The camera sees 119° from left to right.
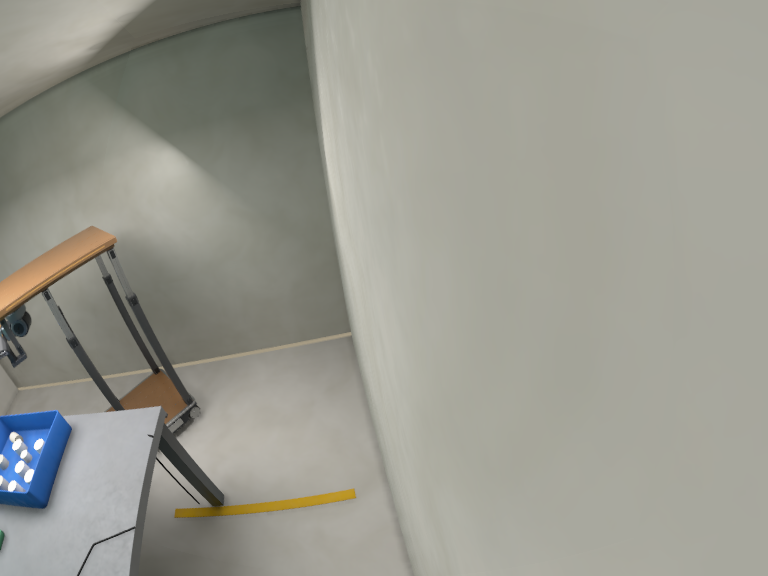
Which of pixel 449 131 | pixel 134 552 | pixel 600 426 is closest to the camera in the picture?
pixel 600 426

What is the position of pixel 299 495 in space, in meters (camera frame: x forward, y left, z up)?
(1.702, 0.446, -1.094)

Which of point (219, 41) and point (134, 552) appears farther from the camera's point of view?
point (219, 41)

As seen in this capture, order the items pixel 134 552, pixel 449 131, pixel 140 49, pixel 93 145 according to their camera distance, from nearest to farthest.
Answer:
pixel 449 131
pixel 134 552
pixel 140 49
pixel 93 145

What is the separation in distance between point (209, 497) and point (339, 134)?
1868mm

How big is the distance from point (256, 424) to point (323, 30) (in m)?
2.165

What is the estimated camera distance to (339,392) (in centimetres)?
231.7

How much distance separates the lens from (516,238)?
0.107 meters

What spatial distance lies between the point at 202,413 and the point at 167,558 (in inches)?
41.20

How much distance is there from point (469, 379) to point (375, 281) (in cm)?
33.5

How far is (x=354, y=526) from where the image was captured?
1.542 m

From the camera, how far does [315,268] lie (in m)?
2.480

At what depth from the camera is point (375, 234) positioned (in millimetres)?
414

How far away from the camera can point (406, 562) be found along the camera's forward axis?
1.363 metres

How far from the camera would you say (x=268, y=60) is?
172.5 cm

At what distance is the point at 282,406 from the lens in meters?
2.242

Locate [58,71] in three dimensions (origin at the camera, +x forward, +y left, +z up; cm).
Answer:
(116.4, 172.5, 114.7)

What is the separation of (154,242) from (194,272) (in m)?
0.351

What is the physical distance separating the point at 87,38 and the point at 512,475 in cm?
190.4

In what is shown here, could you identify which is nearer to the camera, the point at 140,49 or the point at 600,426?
the point at 600,426

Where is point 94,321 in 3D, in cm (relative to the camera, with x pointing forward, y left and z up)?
(226.5, 226.9, -26.3)

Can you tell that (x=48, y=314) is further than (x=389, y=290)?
Yes

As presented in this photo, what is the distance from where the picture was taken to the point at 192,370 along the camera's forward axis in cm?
257.0
